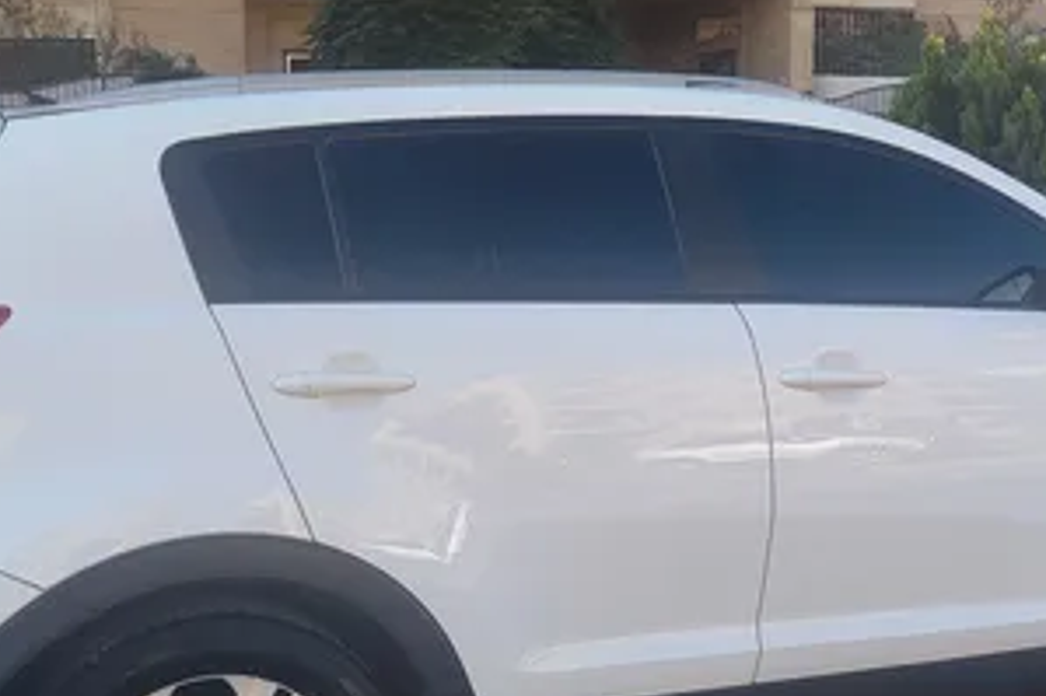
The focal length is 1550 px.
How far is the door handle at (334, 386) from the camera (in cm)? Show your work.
Edges: (271, 387), (415, 382)
Actual size ≈ 24.7 cm
Size in pixels = sqrt((415 - 271)^2 + (387 - 382)^2) = 144 px
Depth = focal length * actual size / size in pixels = 1550 * 24.7 / 144 = 265.9 cm
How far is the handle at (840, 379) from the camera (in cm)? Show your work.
Edges: (780, 380), (885, 380)
Actual size ≈ 21.3 cm
Size in pixels = 885 - 780 = 105 px
Depth = focal length * actual size / size in pixels = 1550 * 21.3 / 105 = 314.4 cm
